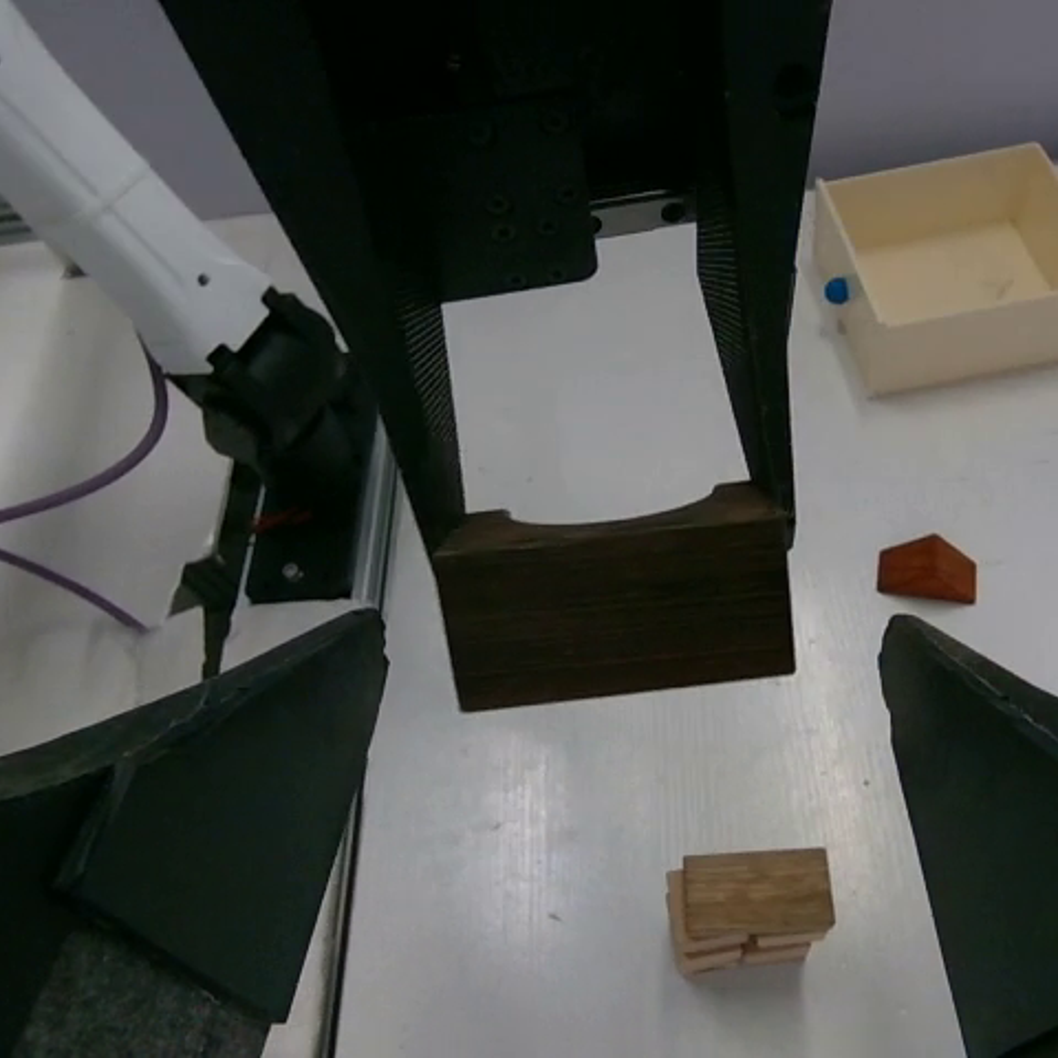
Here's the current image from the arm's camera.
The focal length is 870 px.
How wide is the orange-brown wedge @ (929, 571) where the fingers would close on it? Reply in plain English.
The orange-brown wedge @ (929, 571) measures 3.8 centimeters across.
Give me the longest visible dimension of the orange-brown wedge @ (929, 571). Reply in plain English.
The longest measurement of the orange-brown wedge @ (929, 571) is around 6.0 centimeters.
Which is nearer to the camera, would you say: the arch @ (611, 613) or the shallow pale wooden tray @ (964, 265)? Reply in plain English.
Depth-wise, of the arch @ (611, 613) and the shallow pale wooden tray @ (964, 265), the nearer is the arch.
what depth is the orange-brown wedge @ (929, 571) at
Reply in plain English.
The estimated depth of the orange-brown wedge @ (929, 571) from the camera is 50.4 centimeters.
